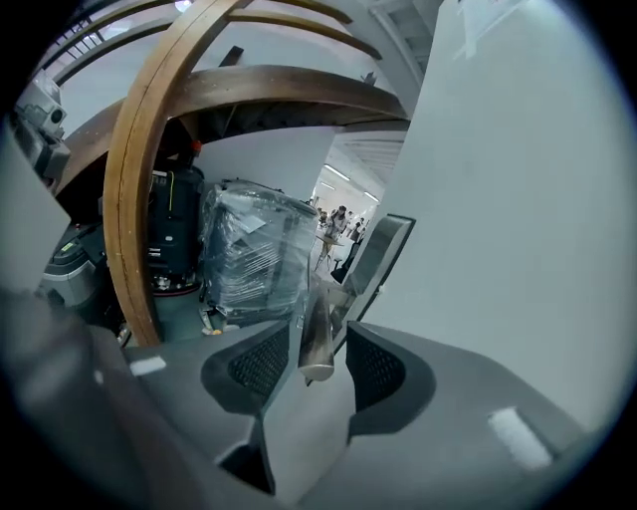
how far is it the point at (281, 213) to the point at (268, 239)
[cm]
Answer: 17 centimeters
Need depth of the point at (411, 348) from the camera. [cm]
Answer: 6 centimeters
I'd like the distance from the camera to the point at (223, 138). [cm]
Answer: 126 centimeters
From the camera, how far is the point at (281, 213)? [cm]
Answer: 83 centimeters
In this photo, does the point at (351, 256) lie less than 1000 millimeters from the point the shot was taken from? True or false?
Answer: False
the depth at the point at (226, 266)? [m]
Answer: 0.80 meters
